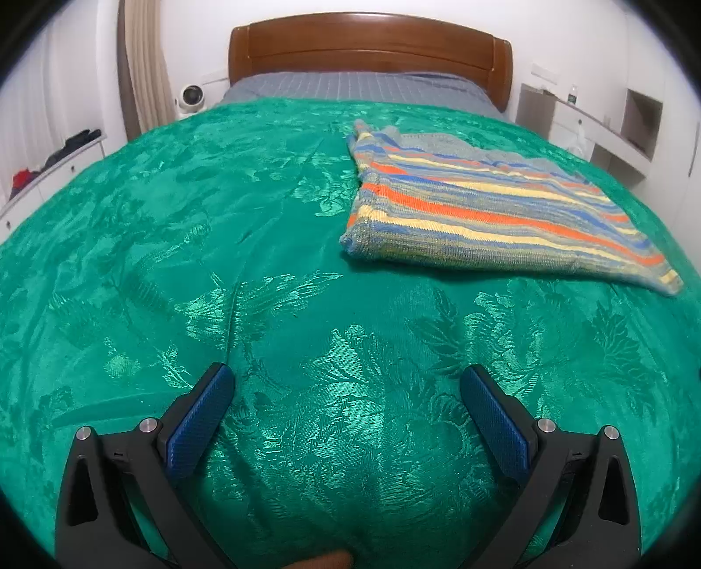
<question>Looking at this photo, what's the depth of the surface at (285, 193)?
A: 64.0 centimeters
B: 17.9 centimeters
C: 33.9 centimeters</question>
<answer>B: 17.9 centimeters</answer>
<question>What's the camera depth reading for the surface at (518, 272)?
A: 12.5 centimeters
B: 23.1 centimeters</question>
<answer>A: 12.5 centimeters</answer>
<question>Tell me how much more distant the surface at (472, 81) is than the surface at (336, 227).
A: 27.8 centimeters
B: 53.3 centimeters
C: 102.4 centimeters</question>
<answer>C: 102.4 centimeters</answer>
